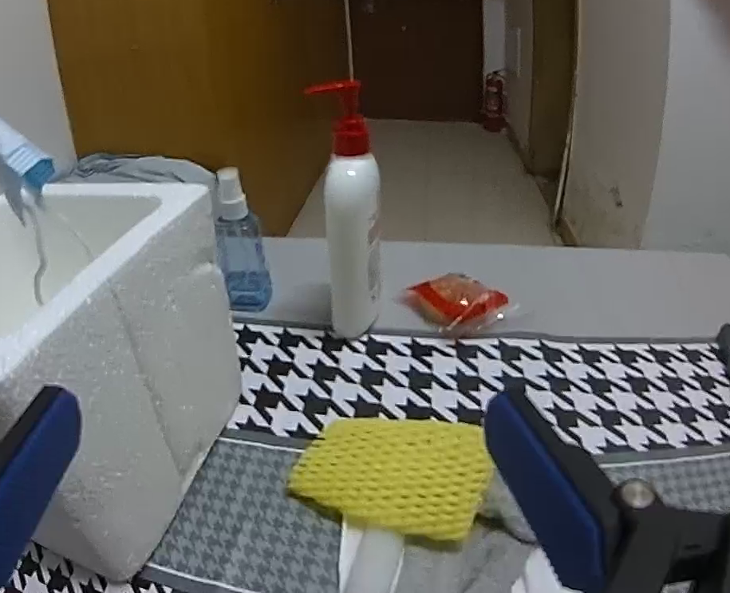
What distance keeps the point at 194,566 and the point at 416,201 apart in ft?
7.672

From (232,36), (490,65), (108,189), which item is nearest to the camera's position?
(108,189)

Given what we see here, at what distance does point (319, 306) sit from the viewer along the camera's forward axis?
0.441 meters

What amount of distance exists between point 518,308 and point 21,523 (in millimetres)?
417

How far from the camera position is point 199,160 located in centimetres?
143.3

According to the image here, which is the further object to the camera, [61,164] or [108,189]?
[61,164]

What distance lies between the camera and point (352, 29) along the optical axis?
3.387 m

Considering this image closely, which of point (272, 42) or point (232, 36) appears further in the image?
point (272, 42)

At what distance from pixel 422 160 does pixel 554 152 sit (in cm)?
83.0

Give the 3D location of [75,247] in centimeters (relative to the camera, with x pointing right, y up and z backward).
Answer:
(-19.4, 3.1, -28.6)

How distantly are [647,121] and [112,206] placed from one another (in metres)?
1.404

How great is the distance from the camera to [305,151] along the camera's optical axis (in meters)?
2.381

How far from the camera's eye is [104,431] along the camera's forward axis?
18.5 cm

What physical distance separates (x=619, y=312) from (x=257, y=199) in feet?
4.990

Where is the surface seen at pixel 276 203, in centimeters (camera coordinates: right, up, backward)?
(-36.4, 38.6, -197.8)

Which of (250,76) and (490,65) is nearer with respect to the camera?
(250,76)

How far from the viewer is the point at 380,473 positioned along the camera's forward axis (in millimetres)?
265

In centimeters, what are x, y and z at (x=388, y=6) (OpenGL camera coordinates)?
(25.7, 217.0, -324.8)

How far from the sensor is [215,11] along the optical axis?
1.209 m

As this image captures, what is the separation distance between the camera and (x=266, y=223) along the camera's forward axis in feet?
6.121

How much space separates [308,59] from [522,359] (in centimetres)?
235.3

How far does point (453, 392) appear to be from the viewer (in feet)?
1.159

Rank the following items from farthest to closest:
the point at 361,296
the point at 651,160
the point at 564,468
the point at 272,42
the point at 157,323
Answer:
the point at 272,42 → the point at 651,160 → the point at 361,296 → the point at 157,323 → the point at 564,468
